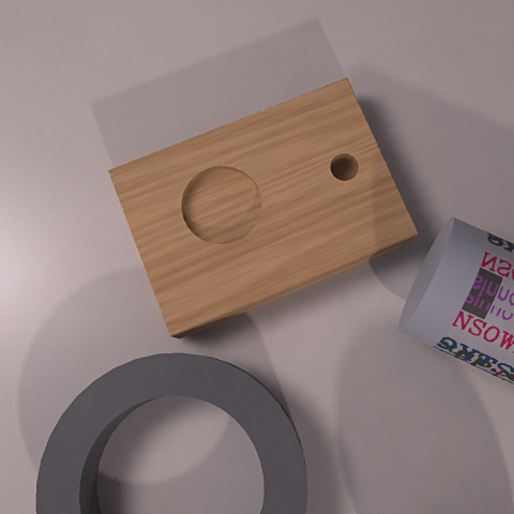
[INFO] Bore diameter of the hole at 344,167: 0.5 inches
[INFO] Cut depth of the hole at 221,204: 0.2 inches
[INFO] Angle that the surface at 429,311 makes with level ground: 40°
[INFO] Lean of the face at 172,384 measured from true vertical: 90°
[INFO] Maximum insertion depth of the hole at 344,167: 0.5 inches
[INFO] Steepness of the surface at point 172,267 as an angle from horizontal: 0°
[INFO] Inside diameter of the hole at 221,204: 1.4 inches
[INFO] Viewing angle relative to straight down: 11°
